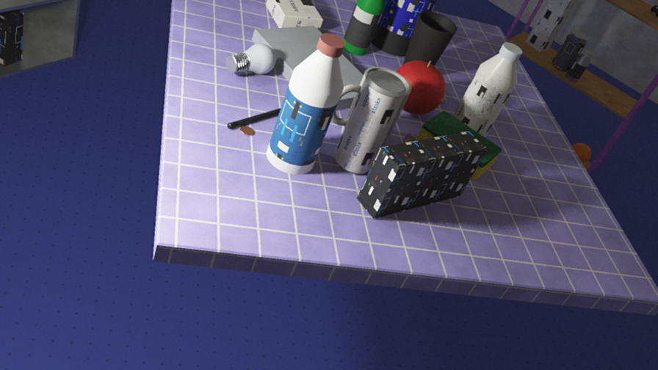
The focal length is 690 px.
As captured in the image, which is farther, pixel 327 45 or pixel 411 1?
pixel 411 1

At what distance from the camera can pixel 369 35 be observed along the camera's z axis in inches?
44.85

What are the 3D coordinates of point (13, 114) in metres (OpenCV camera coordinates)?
(-0.876, -0.195, 1.929)

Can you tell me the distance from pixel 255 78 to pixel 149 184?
3.189 ft

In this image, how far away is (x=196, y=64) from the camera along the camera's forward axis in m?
0.991

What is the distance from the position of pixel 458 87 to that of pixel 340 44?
0.452 meters

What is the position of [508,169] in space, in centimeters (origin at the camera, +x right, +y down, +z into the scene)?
(27.0, -2.3, 104.4)

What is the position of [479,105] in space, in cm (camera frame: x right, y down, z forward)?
(22.5, -11.9, 103.8)

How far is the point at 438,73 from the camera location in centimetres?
104.2

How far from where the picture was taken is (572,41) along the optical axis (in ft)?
8.044

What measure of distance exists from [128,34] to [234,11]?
1.393 meters

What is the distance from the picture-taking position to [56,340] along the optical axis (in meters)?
1.465

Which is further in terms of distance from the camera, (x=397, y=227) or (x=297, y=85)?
(x=397, y=227)

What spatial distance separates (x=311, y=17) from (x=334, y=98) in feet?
1.245

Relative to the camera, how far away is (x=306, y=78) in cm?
79.8

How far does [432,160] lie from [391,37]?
40.8 centimetres

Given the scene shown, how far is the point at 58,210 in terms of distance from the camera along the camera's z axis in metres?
1.727

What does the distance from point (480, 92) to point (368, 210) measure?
0.962ft

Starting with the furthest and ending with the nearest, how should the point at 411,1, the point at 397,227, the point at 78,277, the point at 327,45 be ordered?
the point at 78,277
the point at 411,1
the point at 397,227
the point at 327,45

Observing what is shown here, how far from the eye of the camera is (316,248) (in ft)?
2.596

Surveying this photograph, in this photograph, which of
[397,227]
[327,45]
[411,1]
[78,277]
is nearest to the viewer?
[327,45]

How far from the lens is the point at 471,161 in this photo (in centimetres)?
89.9
